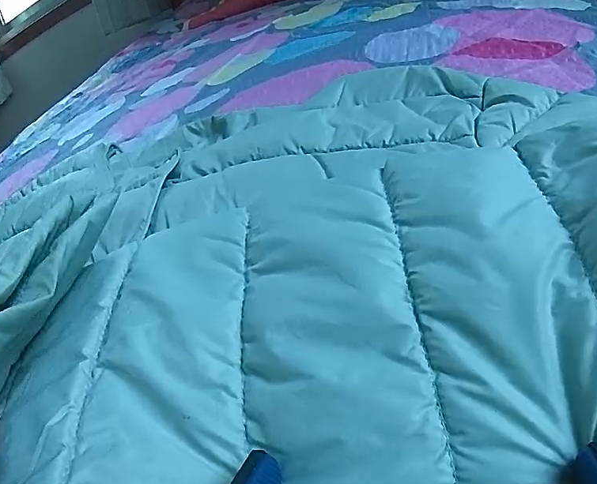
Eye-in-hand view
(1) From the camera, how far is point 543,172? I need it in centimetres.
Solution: 15.1
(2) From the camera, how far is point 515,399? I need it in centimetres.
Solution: 10.0
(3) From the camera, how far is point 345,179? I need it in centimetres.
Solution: 19.8
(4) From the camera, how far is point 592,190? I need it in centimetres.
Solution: 13.1
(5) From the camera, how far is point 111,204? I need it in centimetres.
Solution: 22.3
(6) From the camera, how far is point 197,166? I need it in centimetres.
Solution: 25.7
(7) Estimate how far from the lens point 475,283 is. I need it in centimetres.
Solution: 12.7
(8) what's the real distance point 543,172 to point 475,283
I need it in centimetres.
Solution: 5.6
